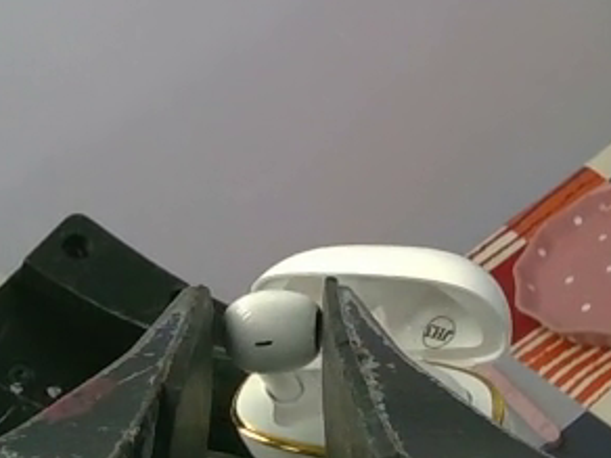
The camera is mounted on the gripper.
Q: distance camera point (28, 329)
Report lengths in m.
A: Roughly 0.206 meters.
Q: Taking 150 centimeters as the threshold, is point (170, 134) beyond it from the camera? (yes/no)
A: No.
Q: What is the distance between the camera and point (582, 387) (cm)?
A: Roughly 54.4 centimeters.
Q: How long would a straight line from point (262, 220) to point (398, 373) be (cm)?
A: Roughly 61.5 centimeters.
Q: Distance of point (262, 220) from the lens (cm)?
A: Roughly 71.5 centimeters.
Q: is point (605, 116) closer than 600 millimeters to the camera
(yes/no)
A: No.
